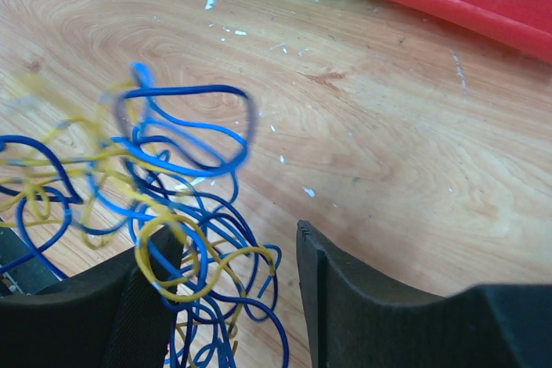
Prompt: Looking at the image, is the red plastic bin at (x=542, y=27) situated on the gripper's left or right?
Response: right

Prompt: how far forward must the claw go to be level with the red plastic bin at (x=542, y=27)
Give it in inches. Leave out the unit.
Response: 2.3

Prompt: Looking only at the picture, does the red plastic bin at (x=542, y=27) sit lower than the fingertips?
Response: no

